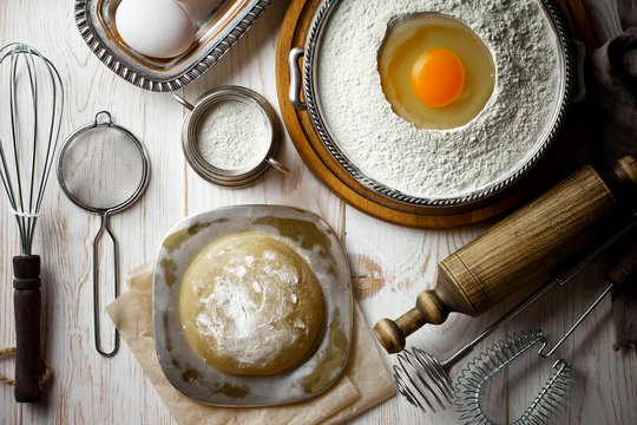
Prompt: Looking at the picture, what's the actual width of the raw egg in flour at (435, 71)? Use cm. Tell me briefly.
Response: The raw egg in flour at (435, 71) measures 8.7 centimetres across.

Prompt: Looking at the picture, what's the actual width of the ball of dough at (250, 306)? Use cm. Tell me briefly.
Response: The ball of dough at (250, 306) measures 11.1 centimetres across.

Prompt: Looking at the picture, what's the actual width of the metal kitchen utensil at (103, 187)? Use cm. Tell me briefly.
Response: The metal kitchen utensil at (103, 187) measures 6.7 centimetres across.

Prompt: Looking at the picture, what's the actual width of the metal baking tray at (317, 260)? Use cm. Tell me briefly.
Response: The metal baking tray at (317, 260) measures 16.9 centimetres across.

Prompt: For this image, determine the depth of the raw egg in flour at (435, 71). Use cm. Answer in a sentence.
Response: Seen from the camera, the raw egg in flour at (435, 71) lies at a depth of 57.2 centimetres.

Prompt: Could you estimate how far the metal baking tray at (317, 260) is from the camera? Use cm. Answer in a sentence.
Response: The estimated depth of the metal baking tray at (317, 260) from the camera is 62.0 centimetres.

